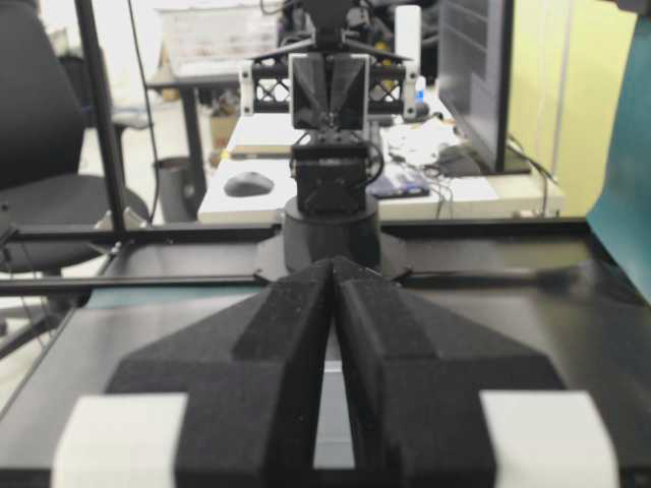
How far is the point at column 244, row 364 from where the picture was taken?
~8.5 centimetres
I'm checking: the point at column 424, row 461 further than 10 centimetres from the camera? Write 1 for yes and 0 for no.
0
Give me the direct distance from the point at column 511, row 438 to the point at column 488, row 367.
~1.2 centimetres
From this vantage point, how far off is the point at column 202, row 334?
~9.6 centimetres
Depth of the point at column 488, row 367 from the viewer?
~8.3 centimetres
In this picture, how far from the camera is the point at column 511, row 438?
~7.3 centimetres
